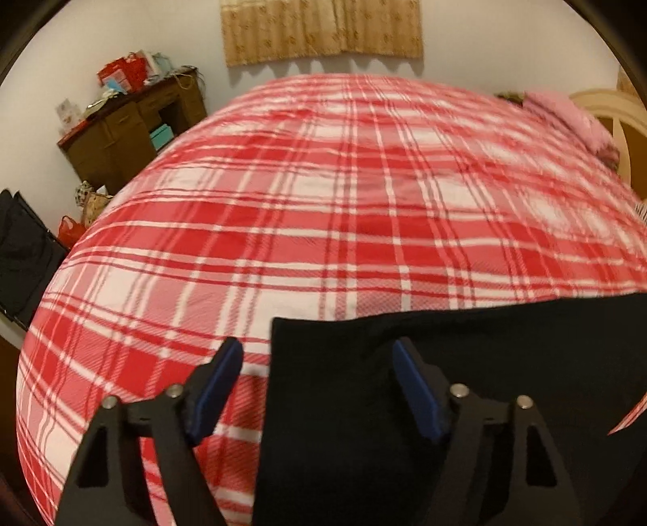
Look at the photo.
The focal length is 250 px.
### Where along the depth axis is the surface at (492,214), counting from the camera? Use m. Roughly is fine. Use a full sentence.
In this image, the depth of the surface at (492,214) is roughly 0.21 m.

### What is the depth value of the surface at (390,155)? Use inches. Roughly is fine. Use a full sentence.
The camera sees the surface at (390,155) at a depth of 11 in.

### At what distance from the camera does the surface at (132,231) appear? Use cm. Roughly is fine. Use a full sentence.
From the lens, the surface at (132,231) is about 20 cm away.

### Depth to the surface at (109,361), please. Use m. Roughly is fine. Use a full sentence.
Along the camera's viewing axis, the surface at (109,361) is 0.12 m out.

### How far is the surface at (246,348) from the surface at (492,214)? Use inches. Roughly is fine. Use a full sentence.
The segment joining the surface at (246,348) and the surface at (492,214) has a length of 10 in.

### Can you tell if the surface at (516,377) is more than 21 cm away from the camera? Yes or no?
no

